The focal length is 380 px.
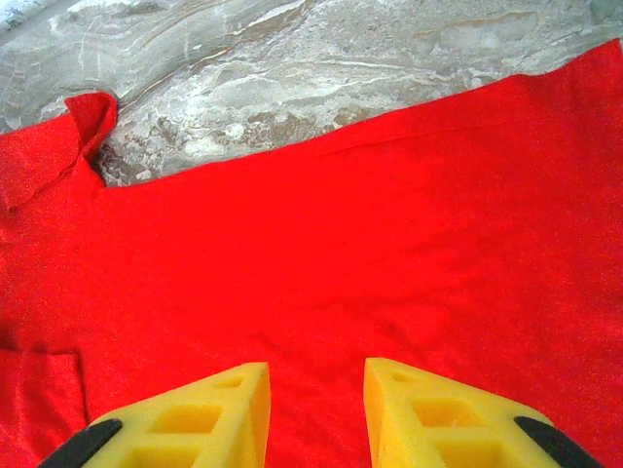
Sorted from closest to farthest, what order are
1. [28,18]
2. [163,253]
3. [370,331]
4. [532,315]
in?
[532,315] → [370,331] → [163,253] → [28,18]

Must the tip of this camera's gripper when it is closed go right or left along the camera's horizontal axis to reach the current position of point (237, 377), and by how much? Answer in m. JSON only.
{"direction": "left", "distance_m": 0.017}

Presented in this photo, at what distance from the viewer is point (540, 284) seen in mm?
193

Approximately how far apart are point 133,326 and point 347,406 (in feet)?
0.59

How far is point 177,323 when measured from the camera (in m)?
0.28

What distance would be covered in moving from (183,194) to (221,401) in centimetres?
24.4

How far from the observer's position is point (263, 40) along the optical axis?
11.20 inches

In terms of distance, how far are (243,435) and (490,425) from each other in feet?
0.14

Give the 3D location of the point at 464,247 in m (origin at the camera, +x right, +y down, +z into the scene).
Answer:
(0.084, 0.007, 0.210)

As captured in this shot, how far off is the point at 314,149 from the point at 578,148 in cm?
14.8

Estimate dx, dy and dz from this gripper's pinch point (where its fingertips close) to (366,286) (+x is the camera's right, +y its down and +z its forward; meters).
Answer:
(0.031, -0.004, 0.136)

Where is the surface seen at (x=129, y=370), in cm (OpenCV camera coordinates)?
(-14.2, 10.6, 29.3)

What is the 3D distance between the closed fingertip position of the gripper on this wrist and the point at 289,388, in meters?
0.16

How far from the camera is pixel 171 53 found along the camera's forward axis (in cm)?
32.2

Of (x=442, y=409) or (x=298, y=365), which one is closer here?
(x=442, y=409)

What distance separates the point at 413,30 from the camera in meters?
0.24

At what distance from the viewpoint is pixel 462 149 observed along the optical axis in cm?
21.6

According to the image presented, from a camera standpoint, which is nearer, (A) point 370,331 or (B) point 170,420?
(B) point 170,420

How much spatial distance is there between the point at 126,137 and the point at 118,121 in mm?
20

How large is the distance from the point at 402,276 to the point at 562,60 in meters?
0.14

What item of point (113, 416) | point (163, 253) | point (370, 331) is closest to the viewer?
point (113, 416)

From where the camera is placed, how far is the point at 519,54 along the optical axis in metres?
0.21

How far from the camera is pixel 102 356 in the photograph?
307mm

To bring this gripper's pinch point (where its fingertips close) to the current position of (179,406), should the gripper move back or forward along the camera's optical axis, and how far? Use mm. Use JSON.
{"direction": "back", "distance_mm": 22}

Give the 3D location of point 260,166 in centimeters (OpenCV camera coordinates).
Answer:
(-3.7, -4.8, 26.8)

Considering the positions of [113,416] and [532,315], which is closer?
[113,416]

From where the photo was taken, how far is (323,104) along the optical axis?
258 millimetres
